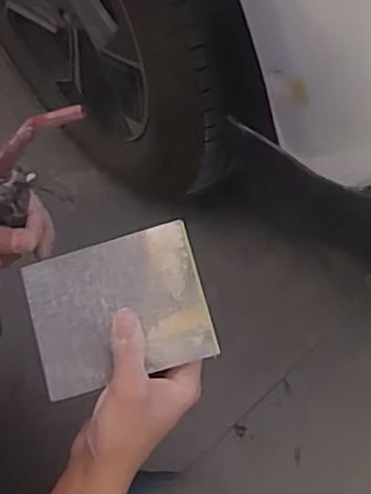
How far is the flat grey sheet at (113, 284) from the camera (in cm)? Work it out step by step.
Opposite edges: (35, 335), (202, 286)
Physical size: about 12.2 cm
Size in the image = sqrt((202 - 35)^2 + (335 - 286)^2) = 174 px
Focal length: about 640 px
Distance from the camera = focal length * physical size / size in the image = 640 * 12.2 / 174 = 44.9 cm
